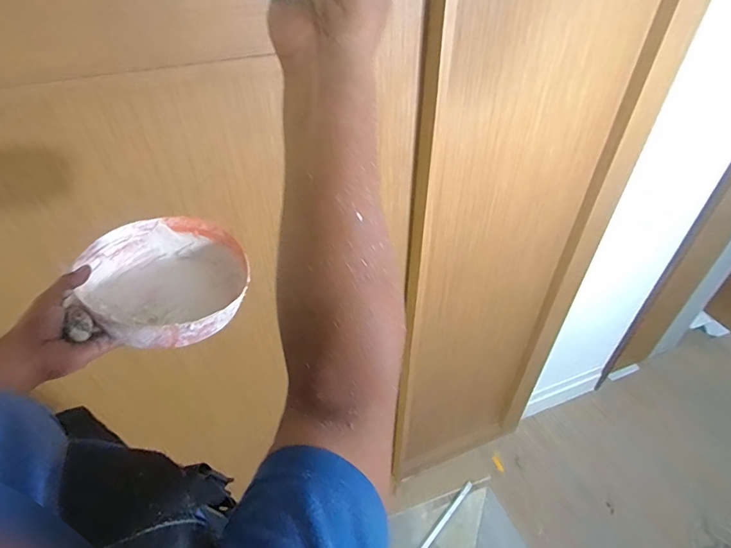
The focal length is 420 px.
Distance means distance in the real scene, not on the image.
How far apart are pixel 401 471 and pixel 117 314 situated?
2.269 metres

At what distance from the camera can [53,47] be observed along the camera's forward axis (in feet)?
2.469

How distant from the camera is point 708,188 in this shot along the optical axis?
1993 millimetres

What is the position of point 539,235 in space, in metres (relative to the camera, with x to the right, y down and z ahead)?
(0.685, -0.151, 1.662)

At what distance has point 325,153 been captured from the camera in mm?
277

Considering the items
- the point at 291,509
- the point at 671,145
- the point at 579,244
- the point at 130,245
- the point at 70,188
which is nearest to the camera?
the point at 291,509

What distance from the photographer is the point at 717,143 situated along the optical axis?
1904mm

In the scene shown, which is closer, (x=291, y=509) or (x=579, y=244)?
(x=291, y=509)

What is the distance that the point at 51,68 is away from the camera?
770mm

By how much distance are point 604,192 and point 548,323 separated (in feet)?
2.316

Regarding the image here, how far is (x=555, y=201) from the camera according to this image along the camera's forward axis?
5.127 feet

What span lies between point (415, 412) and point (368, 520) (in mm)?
2079

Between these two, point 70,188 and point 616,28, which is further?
point 616,28

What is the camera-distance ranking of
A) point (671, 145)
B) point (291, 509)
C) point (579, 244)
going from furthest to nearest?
point (671, 145) → point (579, 244) → point (291, 509)

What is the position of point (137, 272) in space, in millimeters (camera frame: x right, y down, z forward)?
(-339, -2, 626)

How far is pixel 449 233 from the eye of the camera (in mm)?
1487

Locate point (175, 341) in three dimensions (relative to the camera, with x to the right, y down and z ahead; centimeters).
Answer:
(-23.7, 8.4, 52.6)

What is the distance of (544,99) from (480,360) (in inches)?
51.97

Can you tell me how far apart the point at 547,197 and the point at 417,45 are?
84.3 cm

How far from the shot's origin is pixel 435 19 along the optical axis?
941 millimetres

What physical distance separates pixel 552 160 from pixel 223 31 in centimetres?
110.9

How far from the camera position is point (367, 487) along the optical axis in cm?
26.3
